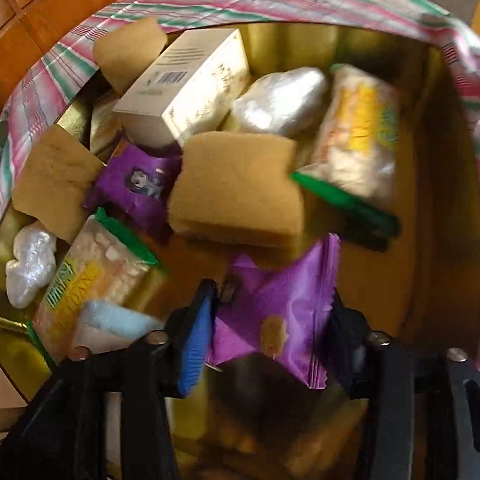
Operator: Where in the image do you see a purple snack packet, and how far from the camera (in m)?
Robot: (279,312), 0.096m
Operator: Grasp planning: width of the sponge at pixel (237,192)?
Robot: roughly 0.062m
